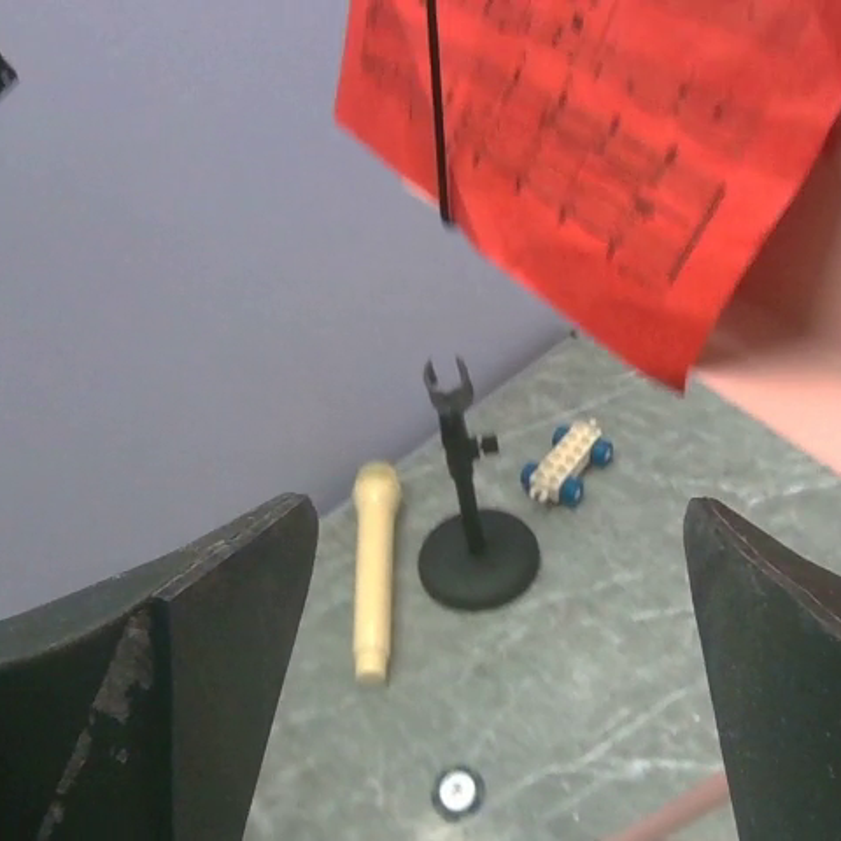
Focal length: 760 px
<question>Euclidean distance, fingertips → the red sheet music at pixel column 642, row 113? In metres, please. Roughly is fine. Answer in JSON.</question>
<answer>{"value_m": 0.11}</answer>
